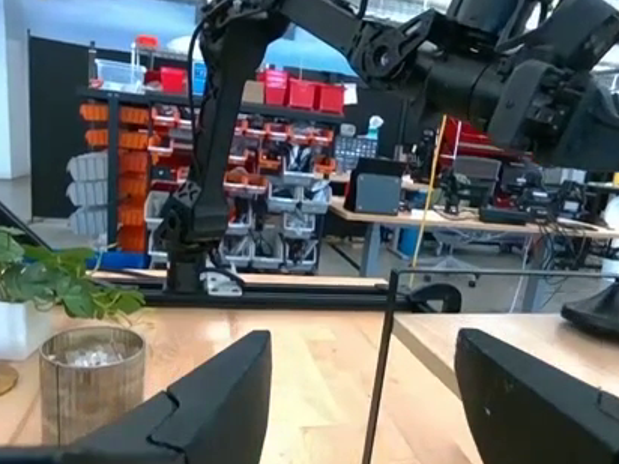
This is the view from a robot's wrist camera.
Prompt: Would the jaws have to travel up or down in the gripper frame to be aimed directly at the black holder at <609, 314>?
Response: Down

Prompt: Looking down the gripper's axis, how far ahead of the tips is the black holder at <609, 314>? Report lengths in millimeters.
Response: Approximately 213 mm

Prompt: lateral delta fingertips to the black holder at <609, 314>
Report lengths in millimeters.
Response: Right 196 mm

